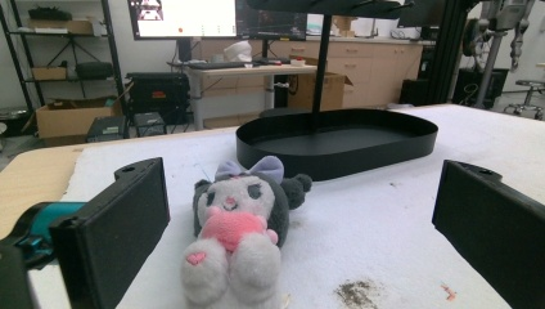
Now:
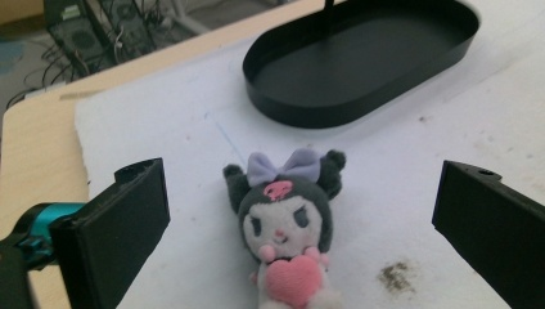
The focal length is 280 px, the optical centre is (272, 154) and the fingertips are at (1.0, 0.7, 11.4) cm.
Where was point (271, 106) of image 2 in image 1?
[255, 155]
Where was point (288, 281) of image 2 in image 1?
[226, 219]
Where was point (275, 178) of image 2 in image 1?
[240, 173]
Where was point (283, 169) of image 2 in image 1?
[249, 171]
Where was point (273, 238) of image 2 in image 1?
[223, 204]
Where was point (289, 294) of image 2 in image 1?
[224, 229]
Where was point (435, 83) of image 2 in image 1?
[405, 165]
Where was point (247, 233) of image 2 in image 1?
[200, 205]
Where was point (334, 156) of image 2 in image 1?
[300, 178]
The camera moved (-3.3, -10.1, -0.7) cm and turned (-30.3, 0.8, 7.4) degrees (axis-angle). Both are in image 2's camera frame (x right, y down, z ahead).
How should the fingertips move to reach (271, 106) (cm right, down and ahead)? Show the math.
Same point in image 1: (255, 155)
Lens distortion: small
Corrected for the turn = (255, 155) rotated by (30.3, -0.8, -7.4) degrees = (238, -5)
Shift in y = -5 - 106 = -111 px
Pixels from centre = -5 - 154 = -159 px
Depth = (focal length · move down - pixels from centre · move ahead) / shift = (280 · (-10.1) - (-159) · (-0.7)) / (-111) = (-2828 - 111.3) / (-111) = -2939.3 / (-111) = 26.5 cm
Right of the camera = (x - centre x) · depth / focal length = (271 - 272) · 26.5 / 280 = -0.1 cm
Down from the camera = (y - centre y) · depth / focal length = (106 - 154) · 26.5 / 280 = -4.5 cm
Offset = (right, down, depth) - fingertips = (-0.1, -4.5, 26.5) - (1.0, 0.7, 11.4) = (-1.1, -5.2, 15.1) cm
Between the fingers? no
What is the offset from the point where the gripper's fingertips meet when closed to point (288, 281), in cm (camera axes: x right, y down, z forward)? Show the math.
Same point in image 1: (226, 219)
Lens distortion: small
Corrected for the turn = (226, 219) rotated by (30.3, -0.8, -7.4) degrees = (220, 73)
Shift in y = 73 - 281 = -208 px
Pixels from centre = 73 - 154 = -81 px
Depth = (focal length · move down - pixels from centre · move ahead) / shift = (280 · (-10.1) - (-81) · (-0.7)) / (-208) = (-2828 - 56.7) / (-208) = -2884.7 / (-208) = 13.9 cm
Right of the camera = (x - centre x) · depth / focal length = (288 - 272) · 13.9 / 280 = 0.8 cm
Down from the camera = (y - centre y) · depth / focal length = (281 - 154) · 13.9 / 280 = 6.3 cm
Offset = (right, down, depth) - fingertips = (0.8, 6.3, 13.9) - (1.0, 0.7, 11.4) = (-0.2, 5.6, 2.5) cm
Between the fingers? no
